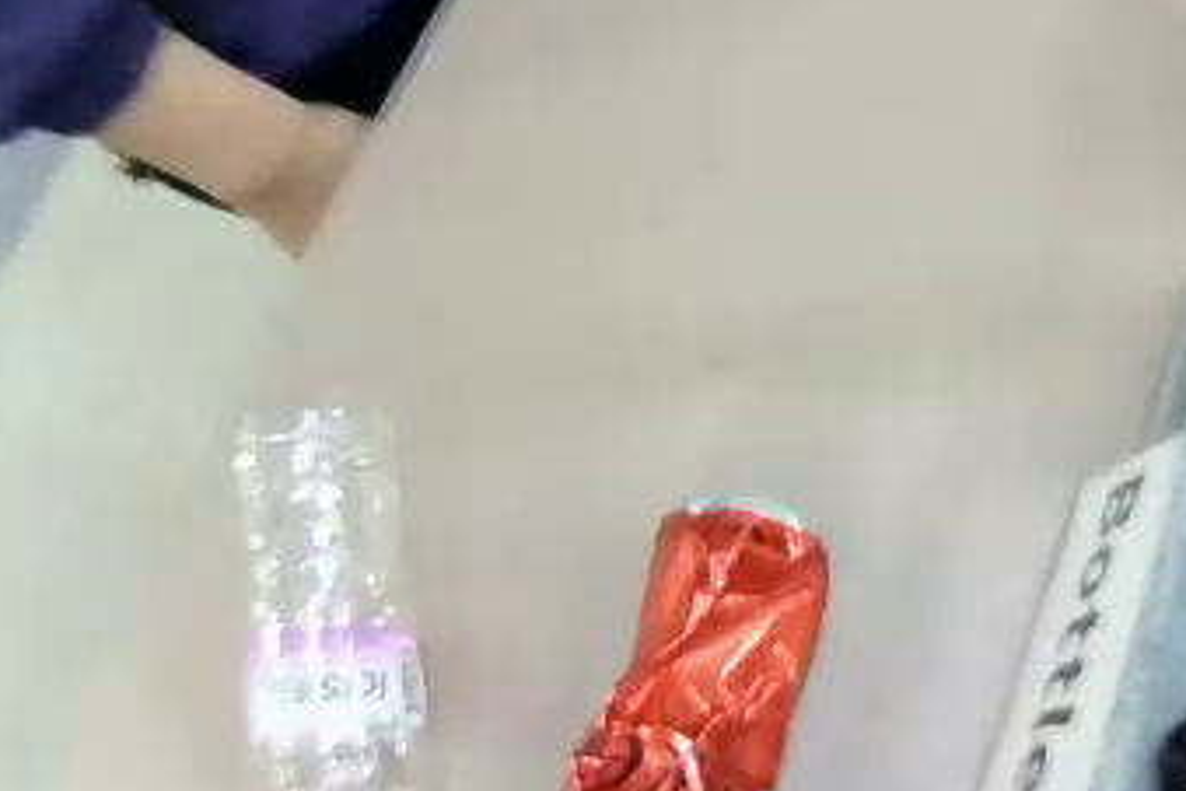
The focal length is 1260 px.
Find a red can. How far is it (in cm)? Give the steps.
Pixel: (690, 726)
Edge pixels: (609, 697), (785, 755)
Apparent size = √((785 − 609)² + (755 − 697)²) = 185 px
Real size ≈ 5.4 cm
Depth = focal length × real size ÷ apparent size = 1260 × 5.4 ÷ 185 = 36.8 cm
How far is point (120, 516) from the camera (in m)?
1.531
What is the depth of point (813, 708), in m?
0.385
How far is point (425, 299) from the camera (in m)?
0.459
